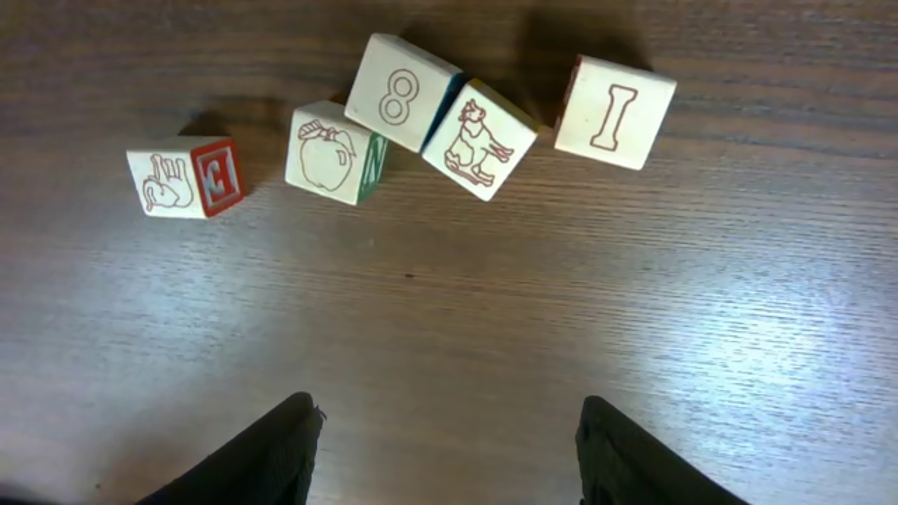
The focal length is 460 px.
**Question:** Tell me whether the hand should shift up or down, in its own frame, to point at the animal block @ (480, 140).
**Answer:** up

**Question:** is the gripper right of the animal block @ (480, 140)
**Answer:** nope

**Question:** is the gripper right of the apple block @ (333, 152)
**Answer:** yep

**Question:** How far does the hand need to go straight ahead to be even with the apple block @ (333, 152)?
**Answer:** 9.8 centimeters

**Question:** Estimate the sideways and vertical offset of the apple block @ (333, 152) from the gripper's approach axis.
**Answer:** 4.2 centimeters to the left; 3.4 centimeters up

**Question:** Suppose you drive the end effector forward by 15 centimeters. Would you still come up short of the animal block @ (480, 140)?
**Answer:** nope

